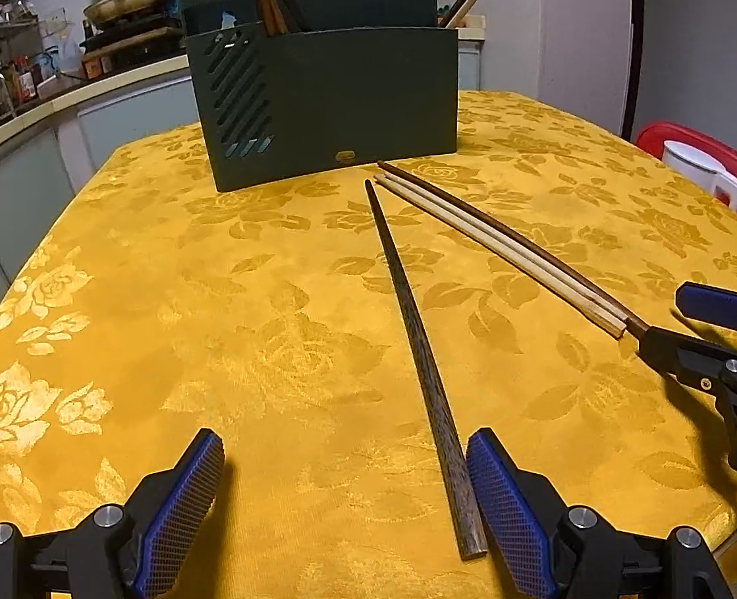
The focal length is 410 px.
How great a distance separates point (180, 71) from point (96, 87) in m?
0.234

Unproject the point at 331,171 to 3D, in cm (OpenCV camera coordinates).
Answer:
(-2.8, -10.3, 31.5)

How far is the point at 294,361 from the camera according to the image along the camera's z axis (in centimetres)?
15.6

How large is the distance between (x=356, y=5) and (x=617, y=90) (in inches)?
36.52

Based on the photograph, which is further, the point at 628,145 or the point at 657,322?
the point at 628,145

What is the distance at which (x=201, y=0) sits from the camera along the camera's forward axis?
0.204 m

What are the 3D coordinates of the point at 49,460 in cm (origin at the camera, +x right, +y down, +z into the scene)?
(-12.6, 6.2, 11.5)

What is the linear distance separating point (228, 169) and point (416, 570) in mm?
288

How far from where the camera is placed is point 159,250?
0.767ft

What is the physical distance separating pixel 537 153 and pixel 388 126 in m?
0.153

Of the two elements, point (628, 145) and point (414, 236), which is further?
point (628, 145)

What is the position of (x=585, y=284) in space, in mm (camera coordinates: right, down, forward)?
(108, -9, 181)

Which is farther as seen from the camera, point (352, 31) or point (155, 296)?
point (352, 31)

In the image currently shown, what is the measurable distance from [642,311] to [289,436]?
178 mm

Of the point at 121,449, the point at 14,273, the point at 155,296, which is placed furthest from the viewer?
the point at 14,273

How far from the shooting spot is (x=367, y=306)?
181 millimetres

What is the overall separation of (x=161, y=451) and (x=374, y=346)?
0.091 meters

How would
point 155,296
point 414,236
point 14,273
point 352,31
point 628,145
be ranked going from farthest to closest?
point 14,273, point 628,145, point 352,31, point 414,236, point 155,296

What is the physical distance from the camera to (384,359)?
156 millimetres

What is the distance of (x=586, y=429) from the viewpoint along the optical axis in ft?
0.412

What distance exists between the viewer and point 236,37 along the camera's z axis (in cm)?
22.9

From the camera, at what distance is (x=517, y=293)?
185mm

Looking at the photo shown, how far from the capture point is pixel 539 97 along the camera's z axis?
32.26 inches
